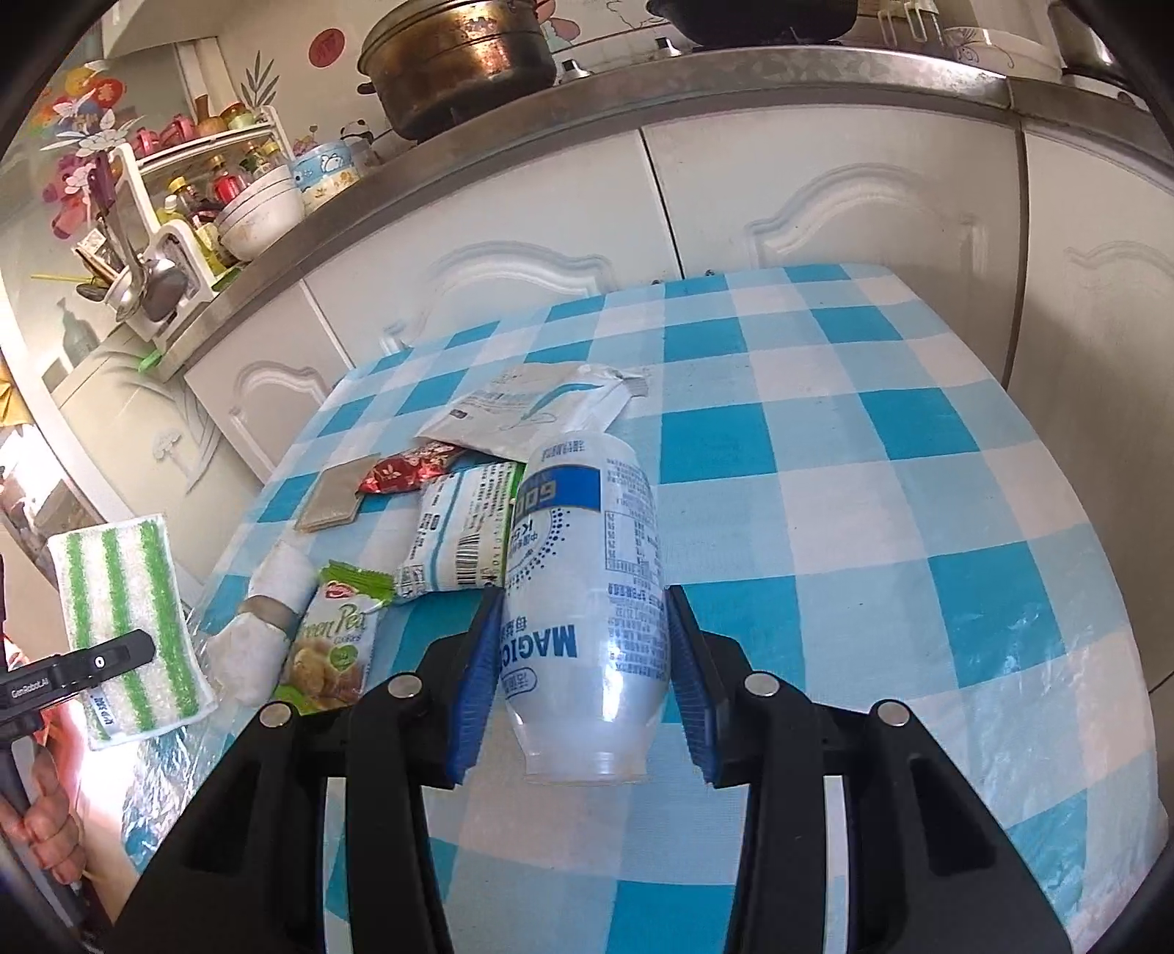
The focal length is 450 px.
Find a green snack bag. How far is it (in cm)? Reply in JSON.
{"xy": [331, 646], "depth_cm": 16.9}
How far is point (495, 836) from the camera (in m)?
0.117
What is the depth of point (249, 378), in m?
0.536
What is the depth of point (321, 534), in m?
0.269
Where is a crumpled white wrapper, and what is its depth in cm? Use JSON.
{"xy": [257, 632], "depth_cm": 17.8}
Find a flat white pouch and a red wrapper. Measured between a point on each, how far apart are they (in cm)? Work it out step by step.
Flat white pouch: at (529, 412), depth ≈ 25.9 cm
Red wrapper: at (412, 470), depth ≈ 25.7 cm
Offset across the image ≈ 7.9 cm
Depth offset = 25.9 - 25.7 = 0.2 cm
Total distance = sqrt(offset across the image^2 + depth offset^2) = sqrt(7.9^2 + 0.2^2) = 7.9 cm
